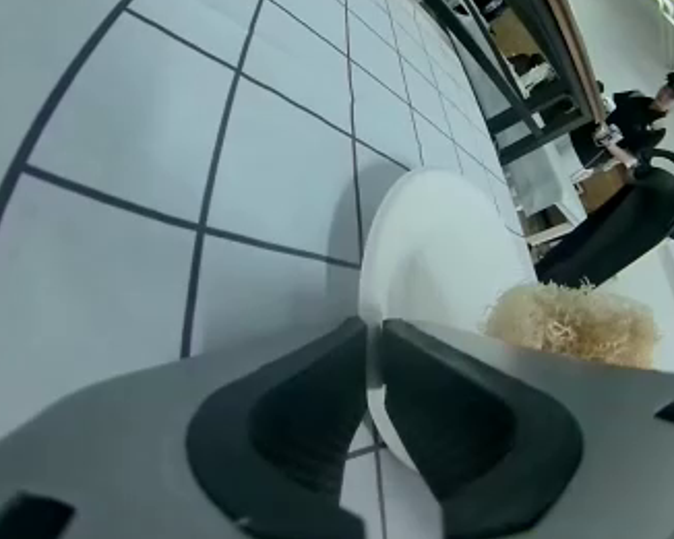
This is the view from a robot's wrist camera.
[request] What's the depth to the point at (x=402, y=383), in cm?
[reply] 10.8
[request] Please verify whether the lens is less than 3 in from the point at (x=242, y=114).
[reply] nope
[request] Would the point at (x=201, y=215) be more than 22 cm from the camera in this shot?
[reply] nope
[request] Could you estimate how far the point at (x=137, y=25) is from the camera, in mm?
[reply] 78
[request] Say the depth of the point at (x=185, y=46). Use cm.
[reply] 9.1
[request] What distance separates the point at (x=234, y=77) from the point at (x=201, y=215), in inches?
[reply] 2.4
